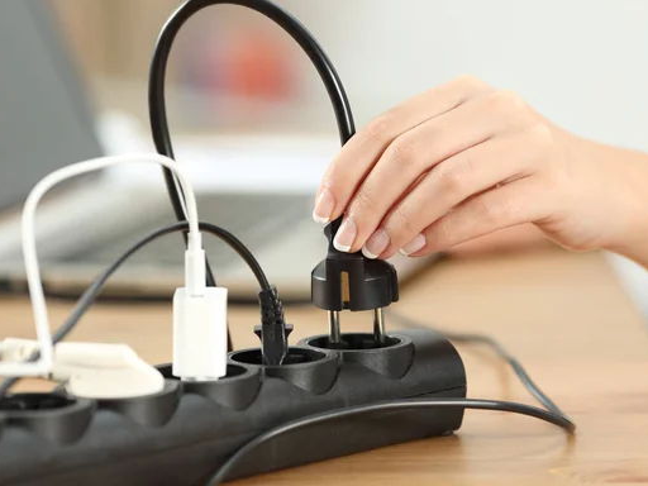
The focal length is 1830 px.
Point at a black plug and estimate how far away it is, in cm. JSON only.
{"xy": [352, 286], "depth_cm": 80.4}
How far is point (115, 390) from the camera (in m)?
0.726
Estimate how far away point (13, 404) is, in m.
0.713
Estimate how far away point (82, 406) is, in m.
0.707
